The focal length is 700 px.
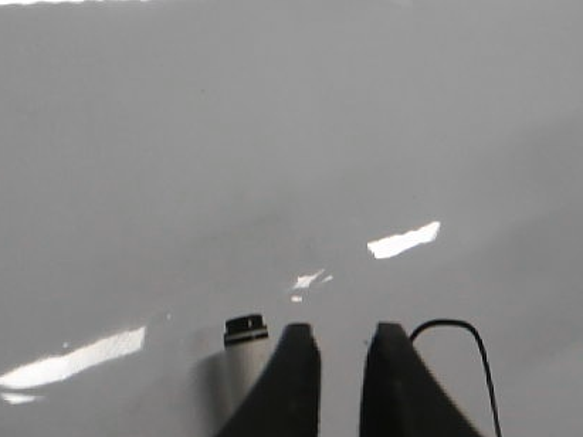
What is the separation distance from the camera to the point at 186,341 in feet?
0.812

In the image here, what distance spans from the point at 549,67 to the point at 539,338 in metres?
0.159

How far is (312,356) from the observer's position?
0.100 m

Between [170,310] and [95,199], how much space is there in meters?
0.045

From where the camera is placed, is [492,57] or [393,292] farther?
[492,57]

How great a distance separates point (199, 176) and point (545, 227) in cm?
19.7

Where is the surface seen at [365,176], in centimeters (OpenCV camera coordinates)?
(3.3, -1.8, 30.7)

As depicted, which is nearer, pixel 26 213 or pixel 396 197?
pixel 26 213

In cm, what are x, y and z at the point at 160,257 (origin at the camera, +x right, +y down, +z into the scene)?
(-4.5, 1.3, 25.0)

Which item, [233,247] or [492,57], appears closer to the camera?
[233,247]

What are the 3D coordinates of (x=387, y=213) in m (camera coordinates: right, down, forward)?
(0.043, -0.002, 0.308)

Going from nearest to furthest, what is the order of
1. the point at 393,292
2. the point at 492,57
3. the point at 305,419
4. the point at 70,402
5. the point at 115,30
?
1. the point at 305,419
2. the point at 70,402
3. the point at 115,30
4. the point at 393,292
5. the point at 492,57

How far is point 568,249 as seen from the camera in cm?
37.0

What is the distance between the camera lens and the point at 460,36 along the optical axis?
1.181 ft

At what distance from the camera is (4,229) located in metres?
0.226

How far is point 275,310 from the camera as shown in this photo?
0.879 feet

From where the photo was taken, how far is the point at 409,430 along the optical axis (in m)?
0.081

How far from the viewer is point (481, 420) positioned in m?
0.309

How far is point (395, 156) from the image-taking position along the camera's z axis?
1.046 feet

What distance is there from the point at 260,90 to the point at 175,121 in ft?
0.137

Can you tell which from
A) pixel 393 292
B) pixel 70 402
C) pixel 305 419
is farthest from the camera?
pixel 393 292

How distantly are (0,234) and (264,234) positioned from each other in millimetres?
92

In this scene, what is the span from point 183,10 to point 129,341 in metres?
0.128
